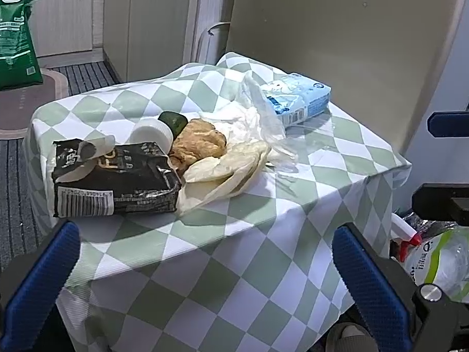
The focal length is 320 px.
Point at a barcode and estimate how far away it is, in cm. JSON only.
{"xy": [85, 201], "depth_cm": 15.2}
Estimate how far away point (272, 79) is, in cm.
35.8
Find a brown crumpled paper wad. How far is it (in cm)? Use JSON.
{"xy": [199, 143], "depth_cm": 22.9}
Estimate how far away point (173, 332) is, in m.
0.170
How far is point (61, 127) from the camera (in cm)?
23.3
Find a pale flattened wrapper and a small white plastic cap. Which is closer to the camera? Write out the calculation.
Pale flattened wrapper: at (227, 174), depth ≈ 18.0 cm
Small white plastic cap: at (155, 133), depth ≈ 21.7 cm
Comparison: 18.0 < 21.7
Closer to the camera: pale flattened wrapper
